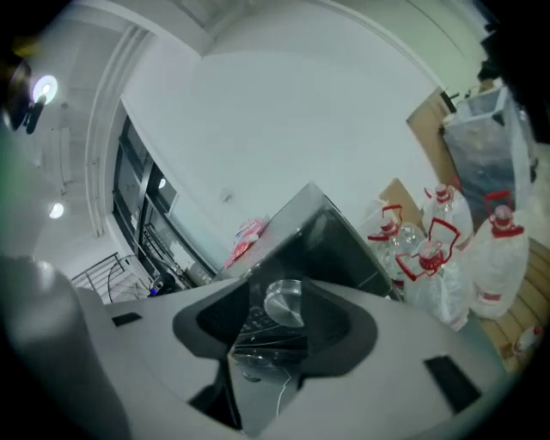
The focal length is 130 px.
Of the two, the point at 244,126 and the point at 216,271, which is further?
the point at 216,271

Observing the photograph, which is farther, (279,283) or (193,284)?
(193,284)

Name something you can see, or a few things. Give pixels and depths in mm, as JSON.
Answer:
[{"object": "dial", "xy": [284, 303], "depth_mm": 116}]

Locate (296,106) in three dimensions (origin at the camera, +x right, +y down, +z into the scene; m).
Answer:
(0.130, -0.702, 0.667)

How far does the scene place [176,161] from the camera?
98.5 cm

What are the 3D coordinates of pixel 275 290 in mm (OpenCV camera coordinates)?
(0, 74, 119)

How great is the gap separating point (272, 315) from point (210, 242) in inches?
68.33

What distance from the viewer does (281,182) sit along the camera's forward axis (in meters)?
0.849

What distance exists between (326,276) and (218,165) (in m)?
1.041

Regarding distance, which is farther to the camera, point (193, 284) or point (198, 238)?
point (193, 284)

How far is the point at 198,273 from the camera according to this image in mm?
1789

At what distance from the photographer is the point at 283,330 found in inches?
5.38

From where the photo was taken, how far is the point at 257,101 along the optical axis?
2.306 ft

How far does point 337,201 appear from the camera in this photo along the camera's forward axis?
79.4 centimetres

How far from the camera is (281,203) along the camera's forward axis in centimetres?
89.3

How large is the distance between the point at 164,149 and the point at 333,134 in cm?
151.0

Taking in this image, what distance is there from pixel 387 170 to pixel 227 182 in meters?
1.119

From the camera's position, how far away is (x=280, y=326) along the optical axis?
13.9 centimetres
